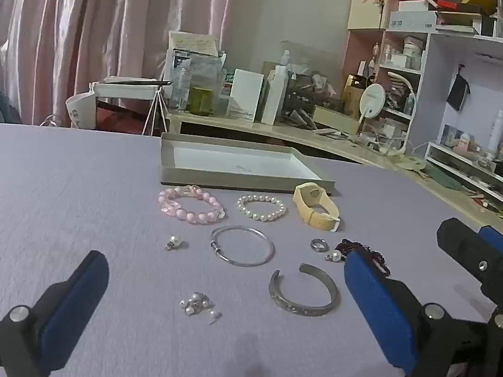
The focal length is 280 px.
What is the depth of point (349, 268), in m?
0.10
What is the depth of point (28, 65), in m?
0.96
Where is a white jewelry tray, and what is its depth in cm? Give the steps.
Location: (189, 159)
Edge pixels: (160, 158), (319, 168)
Size in pixels = √((319 - 160)² + (168 - 158)²) = 159 px
Physical size ≈ 30.8 cm
Depth = focal length × physical size / size in pixels = 280 × 30.8 / 159 = 54.2 cm
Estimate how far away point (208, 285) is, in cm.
23.9
